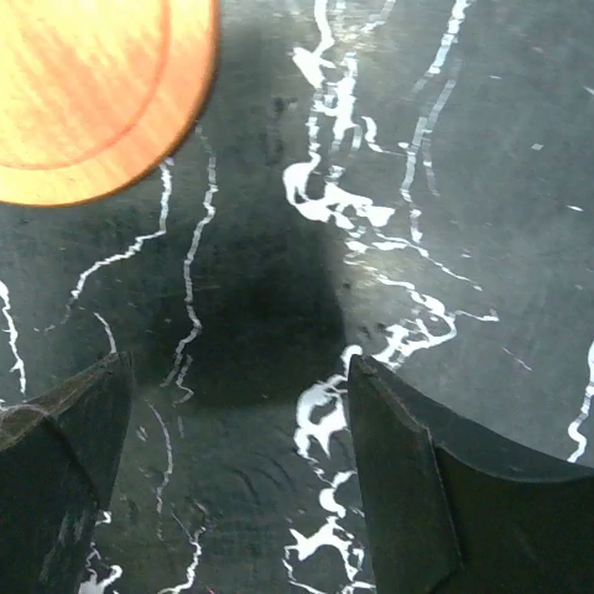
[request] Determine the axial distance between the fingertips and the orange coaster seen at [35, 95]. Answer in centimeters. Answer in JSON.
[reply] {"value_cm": 3.8}
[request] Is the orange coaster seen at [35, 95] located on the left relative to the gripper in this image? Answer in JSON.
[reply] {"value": true}
